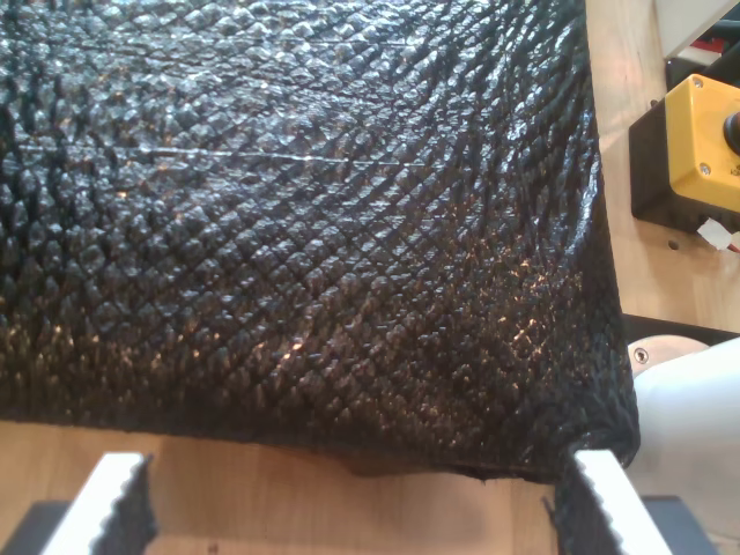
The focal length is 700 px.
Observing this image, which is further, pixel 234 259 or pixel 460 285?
pixel 460 285

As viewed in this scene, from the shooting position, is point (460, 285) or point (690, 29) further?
point (690, 29)

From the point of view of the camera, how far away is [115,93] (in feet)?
0.855

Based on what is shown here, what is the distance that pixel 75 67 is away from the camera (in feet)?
0.858

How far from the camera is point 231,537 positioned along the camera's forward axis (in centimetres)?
30.7

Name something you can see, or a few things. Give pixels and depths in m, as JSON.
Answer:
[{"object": "wooden bench", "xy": [288, 486], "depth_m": 0.321}]

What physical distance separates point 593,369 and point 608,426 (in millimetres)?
22

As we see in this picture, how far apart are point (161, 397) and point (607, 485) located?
155 mm

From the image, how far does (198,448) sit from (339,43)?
0.615ft

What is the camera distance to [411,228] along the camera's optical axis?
273 mm

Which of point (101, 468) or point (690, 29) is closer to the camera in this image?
point (101, 468)

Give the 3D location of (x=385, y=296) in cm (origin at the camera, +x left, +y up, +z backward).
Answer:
(-0.5, -0.5, -25.7)

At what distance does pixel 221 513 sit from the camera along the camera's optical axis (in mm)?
309

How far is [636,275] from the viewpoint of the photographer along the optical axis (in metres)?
0.424

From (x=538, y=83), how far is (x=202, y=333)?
8.03 inches

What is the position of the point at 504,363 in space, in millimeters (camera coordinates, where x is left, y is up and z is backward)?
(-50, -30, -263)

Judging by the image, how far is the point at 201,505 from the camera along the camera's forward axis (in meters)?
0.307

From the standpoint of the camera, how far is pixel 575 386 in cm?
27.3
